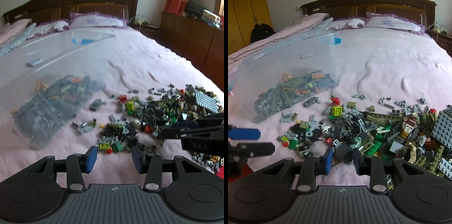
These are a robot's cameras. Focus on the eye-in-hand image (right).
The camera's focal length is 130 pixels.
**Question:** How far into the scene is the lime brick at (337, 110), counting from the camera?
(A) 106.1 cm (B) 51.2 cm (C) 24.8 cm (D) 12.0 cm
**Answer:** C

**Question:** How far into the scene is the spot at pixel (336, 53), counting from the camera?
(A) 27.2 cm (B) 55.6 cm
**Answer:** B

**Question:** How far into the scene is the spot at pixel (293, 132), counting from the camera?
(A) 39.8 cm (B) 23.3 cm
**Answer:** B

**Question:** How far into the scene is the spot at pixel (283, 53), counting from the camera?
(A) 20.9 cm (B) 35.2 cm
**Answer:** A

**Question:** How far into the scene is the spot at pixel (336, 100), counting from the camera?
(A) 94.4 cm (B) 49.7 cm (C) 26.1 cm (D) 13.7 cm
**Answer:** C

**Question:** How far into the scene is the spot at pixel (321, 115), counting from the camera?
(A) 26.0 cm (B) 11.4 cm (C) 17.2 cm
**Answer:** A

